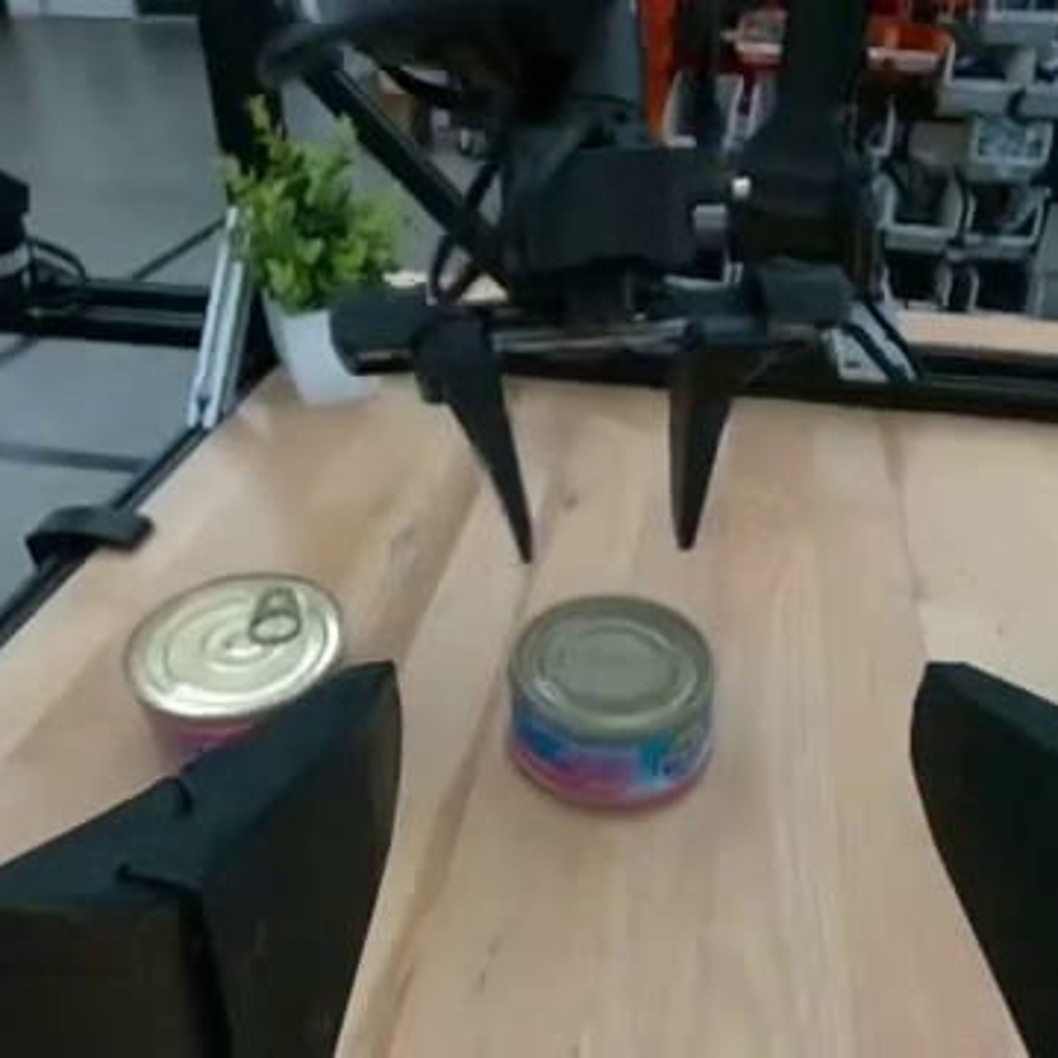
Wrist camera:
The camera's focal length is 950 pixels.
Determine whether the can is narrower than 4 centimeters. True or false?
False
Compute the depth of the can in camera coordinates. Reply in plain English.
The distance between the lens and the can is 34.8 centimeters.
